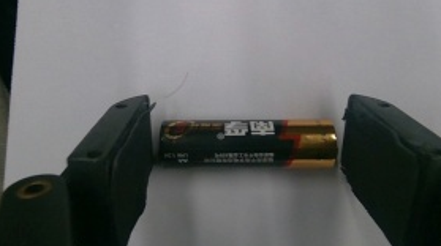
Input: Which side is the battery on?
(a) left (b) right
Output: b
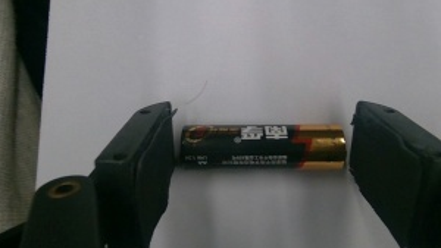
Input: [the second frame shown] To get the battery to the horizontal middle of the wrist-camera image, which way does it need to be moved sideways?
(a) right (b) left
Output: b
